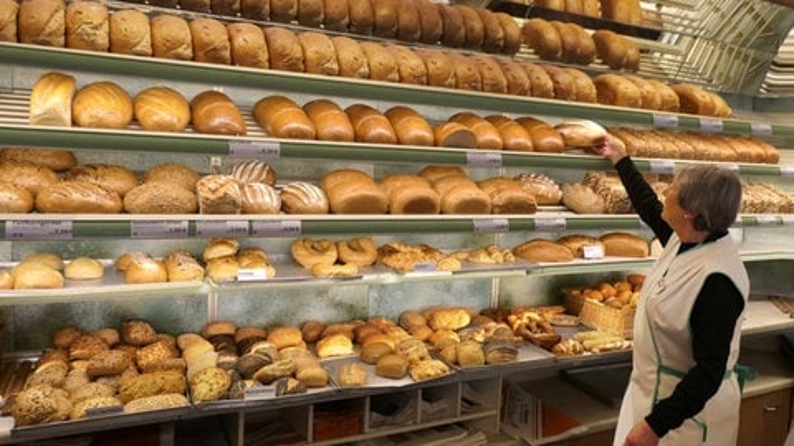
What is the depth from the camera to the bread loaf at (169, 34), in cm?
236.3
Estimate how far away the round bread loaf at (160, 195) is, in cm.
230.5
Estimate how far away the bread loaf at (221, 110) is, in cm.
244.7
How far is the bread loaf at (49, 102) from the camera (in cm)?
216.0
